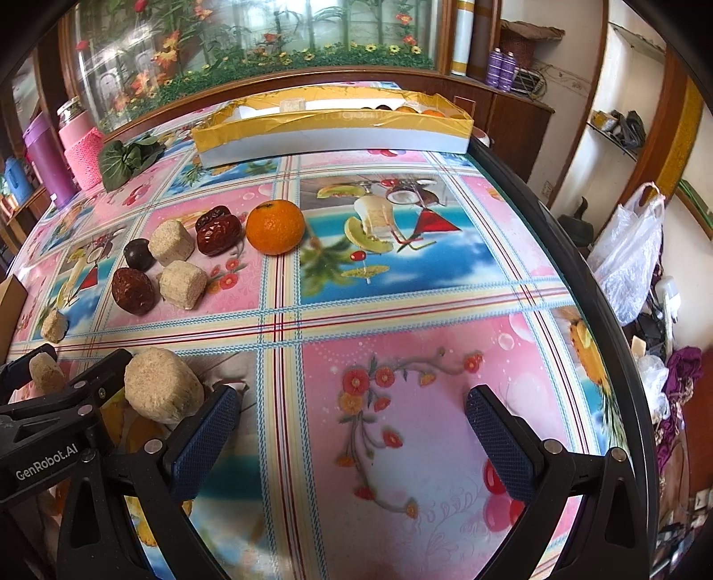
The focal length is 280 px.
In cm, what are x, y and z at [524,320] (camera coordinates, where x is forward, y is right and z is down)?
(13.5, 9.8, 0.7)

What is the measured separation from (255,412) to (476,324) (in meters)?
0.117

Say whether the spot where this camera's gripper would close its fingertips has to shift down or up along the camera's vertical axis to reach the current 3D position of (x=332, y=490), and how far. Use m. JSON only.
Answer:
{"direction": "down", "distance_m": 0.036}

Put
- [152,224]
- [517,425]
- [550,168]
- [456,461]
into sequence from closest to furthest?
[517,425] < [456,461] < [152,224] < [550,168]

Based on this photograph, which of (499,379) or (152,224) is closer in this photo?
(499,379)

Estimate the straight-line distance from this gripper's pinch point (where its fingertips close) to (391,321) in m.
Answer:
0.035

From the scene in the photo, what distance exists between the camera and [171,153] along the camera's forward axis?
0.963 feet

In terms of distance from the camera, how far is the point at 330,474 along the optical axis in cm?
9.6

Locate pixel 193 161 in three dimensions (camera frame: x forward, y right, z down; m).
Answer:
(0.260, -0.196, -0.180)

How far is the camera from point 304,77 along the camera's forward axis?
0.836m

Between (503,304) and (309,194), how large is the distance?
0.520 feet

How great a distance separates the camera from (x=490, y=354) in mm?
124

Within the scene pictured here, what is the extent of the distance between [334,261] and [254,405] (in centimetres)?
9.2

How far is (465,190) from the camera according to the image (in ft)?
0.680

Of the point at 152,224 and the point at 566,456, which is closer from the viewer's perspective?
the point at 566,456

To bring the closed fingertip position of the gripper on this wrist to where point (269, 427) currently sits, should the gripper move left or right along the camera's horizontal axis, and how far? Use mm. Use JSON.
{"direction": "left", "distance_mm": 37}

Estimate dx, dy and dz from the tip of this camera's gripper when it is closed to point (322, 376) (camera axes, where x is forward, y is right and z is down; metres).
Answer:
(-0.009, -0.014, -0.006)

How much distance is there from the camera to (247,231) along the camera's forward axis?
0.150 m

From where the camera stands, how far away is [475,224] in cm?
18.1

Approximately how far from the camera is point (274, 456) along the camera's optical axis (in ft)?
0.326

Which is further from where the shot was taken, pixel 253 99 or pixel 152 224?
pixel 253 99

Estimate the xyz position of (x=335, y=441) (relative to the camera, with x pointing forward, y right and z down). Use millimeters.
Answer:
(104, -7, 55)

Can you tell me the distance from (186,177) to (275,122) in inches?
4.71

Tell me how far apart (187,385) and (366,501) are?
8.6 centimetres

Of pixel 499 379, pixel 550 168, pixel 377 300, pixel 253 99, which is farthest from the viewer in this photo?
pixel 550 168

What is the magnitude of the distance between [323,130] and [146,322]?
0.725 ft

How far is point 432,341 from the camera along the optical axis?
0.129 metres
